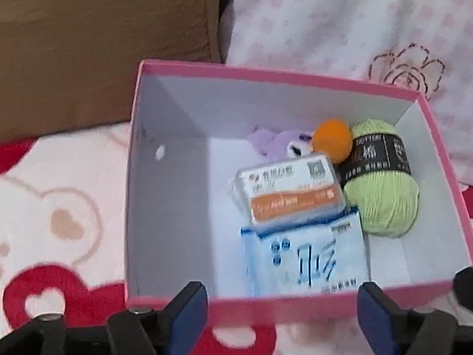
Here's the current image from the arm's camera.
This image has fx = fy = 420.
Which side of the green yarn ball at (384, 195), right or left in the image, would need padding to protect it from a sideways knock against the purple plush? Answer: left
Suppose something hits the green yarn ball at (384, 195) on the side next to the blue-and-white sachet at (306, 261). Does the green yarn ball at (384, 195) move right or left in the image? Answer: right
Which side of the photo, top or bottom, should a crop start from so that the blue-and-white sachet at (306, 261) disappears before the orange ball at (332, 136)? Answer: bottom
